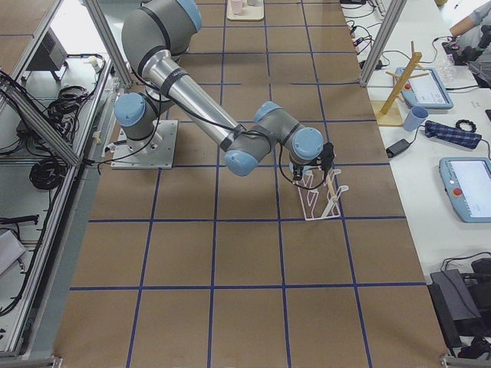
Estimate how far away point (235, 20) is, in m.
1.690
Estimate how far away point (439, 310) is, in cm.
90.2
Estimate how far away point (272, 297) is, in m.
0.929
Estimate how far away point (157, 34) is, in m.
0.676
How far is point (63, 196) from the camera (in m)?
1.855
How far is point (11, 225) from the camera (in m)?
1.750
